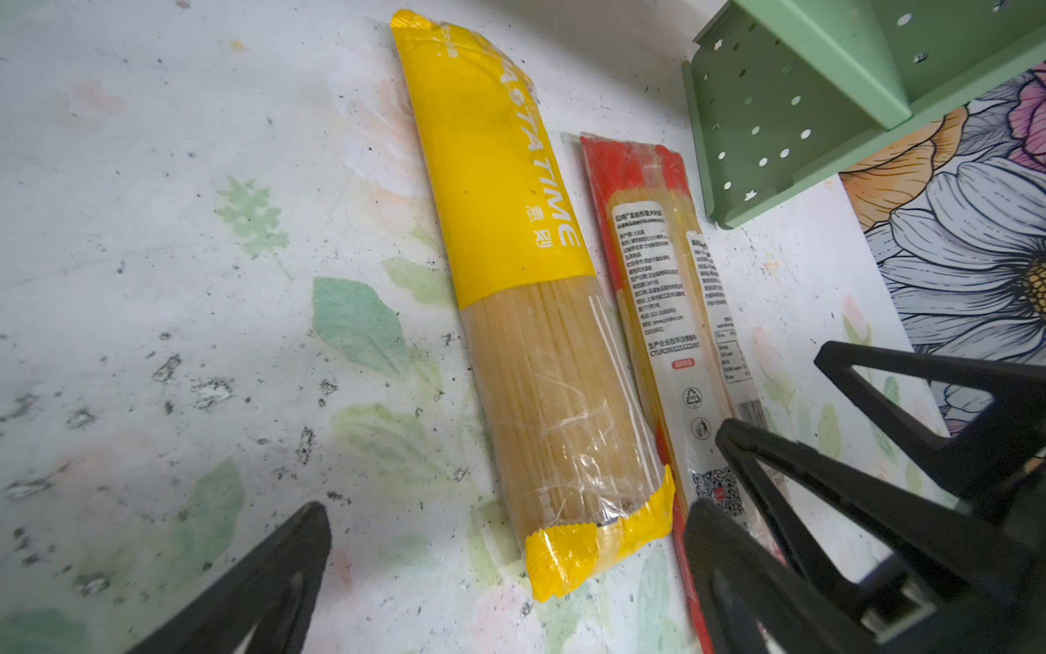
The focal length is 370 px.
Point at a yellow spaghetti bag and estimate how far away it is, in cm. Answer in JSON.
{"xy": [586, 482], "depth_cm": 15.4}
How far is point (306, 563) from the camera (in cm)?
8.4
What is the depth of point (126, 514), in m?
0.12
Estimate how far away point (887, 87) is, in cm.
19.3
